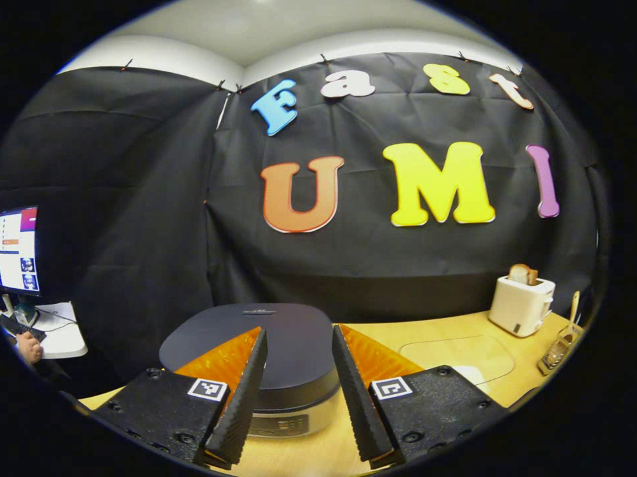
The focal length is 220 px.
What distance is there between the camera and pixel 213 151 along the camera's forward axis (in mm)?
834

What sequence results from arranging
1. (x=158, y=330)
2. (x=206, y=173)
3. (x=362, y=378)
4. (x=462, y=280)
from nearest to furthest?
(x=362, y=378) → (x=462, y=280) → (x=158, y=330) → (x=206, y=173)

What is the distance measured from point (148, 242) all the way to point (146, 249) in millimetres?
32

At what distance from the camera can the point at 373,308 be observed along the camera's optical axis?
0.627 meters

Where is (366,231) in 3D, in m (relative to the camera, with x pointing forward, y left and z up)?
(0.622, -0.146, 0.024)

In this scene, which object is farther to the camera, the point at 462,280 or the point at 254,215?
the point at 254,215

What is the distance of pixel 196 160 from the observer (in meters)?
0.779

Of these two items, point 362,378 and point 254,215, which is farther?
point 254,215

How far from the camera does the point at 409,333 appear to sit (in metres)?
0.515

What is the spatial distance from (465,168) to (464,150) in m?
0.070

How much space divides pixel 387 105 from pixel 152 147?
0.955 meters

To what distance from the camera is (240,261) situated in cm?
76.2

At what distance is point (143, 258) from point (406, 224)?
3.079 feet

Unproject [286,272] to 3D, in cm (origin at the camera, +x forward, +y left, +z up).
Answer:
(68.3, 10.4, -12.9)

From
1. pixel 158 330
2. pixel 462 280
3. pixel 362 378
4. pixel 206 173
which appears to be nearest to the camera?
pixel 362 378

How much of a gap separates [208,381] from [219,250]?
808mm

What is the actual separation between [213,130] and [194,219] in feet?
1.797

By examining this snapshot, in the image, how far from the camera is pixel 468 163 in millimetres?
475

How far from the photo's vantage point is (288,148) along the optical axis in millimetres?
751

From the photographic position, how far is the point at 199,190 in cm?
79.2

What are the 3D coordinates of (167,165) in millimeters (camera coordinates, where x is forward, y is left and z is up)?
(673, 634, 357)

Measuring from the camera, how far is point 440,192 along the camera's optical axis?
0.527 metres

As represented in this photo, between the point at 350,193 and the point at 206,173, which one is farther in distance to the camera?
the point at 206,173
